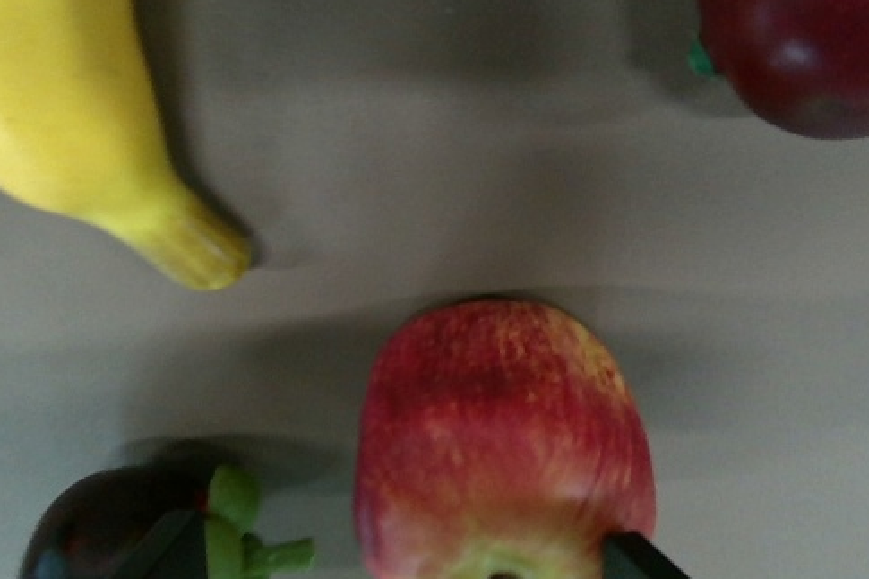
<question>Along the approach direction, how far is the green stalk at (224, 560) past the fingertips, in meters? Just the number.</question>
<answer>0.021</answer>
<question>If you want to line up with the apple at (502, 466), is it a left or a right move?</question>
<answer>right</answer>
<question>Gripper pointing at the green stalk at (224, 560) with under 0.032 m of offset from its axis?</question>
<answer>Nope.</answer>
